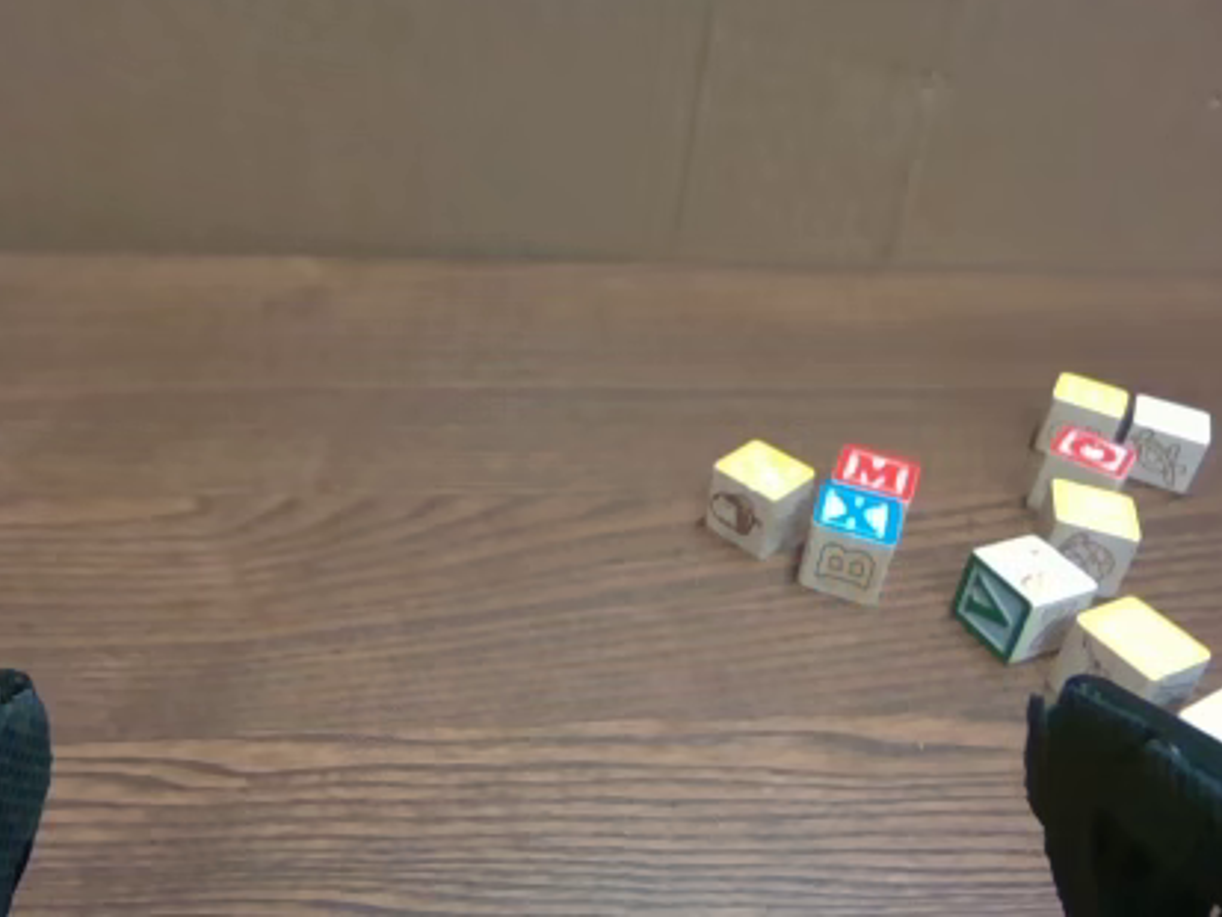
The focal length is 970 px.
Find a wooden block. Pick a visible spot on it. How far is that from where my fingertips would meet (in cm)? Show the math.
Where the fingertips would meet: at (523, 726), depth ≈ 9.5 cm
Wooden block: at (1019, 601), depth ≈ 32.7 cm
Forward = object depth - fingertip depth = 32.7 - 9.5 = 23.2 cm
Right of the fingertips ≈ 16.7 cm
Down from the fingertips ≈ 4.0 cm
Straight-line distance = √(forward² + right² + down²) = √(23.2² + 16.7² + 4.0²) = 28.9 cm
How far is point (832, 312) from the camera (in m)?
0.57
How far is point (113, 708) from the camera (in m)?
0.30
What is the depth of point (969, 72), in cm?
58.0
